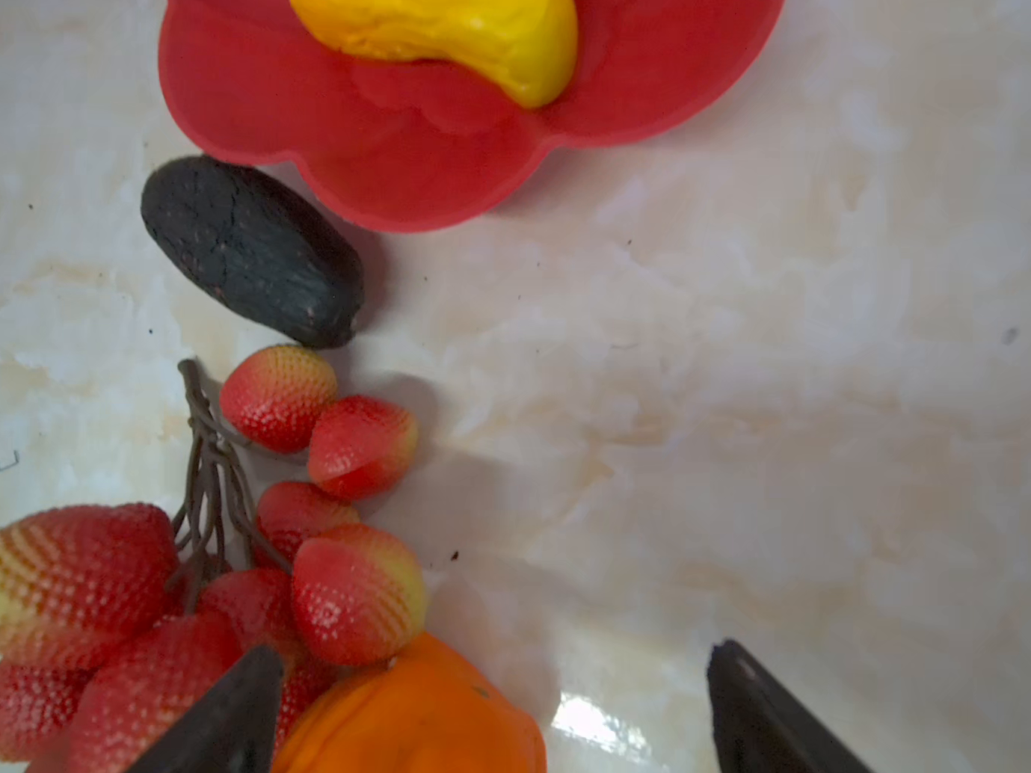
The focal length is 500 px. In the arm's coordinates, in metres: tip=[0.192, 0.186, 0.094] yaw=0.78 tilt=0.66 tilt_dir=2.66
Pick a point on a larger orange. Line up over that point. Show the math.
Larger orange: pixel (406, 744)
Going straight down, the gripper lands at: (543, 575)
Error right in the image ≈ -0.027 m
Error up in the image ≈ -0.028 m
Image right, in the arm's axes = (cos(yaw), sin(yaw)) = (cos(0.78), sin(0.78)) = (0.711, 0.703)
Image up, in the arm's axes = (-sin(yaw), cos(yaw)) = (-0.703, 0.711)
Move = error right * image right + error up * image up = -0.027 * (0.711, 0.703) + (-0.028) * (-0.703, 0.711) = (0.000, -0.039) m
Target = tip + move = (0.192, 0.186) + (0.000, -0.039) = (0.192, 0.147) m
Length of the move = sqrt(0.000^2 + (-0.039)^2) = 0.039 m
Lined up already (within 0.02 m)? 0.039 >= 0.02, so no
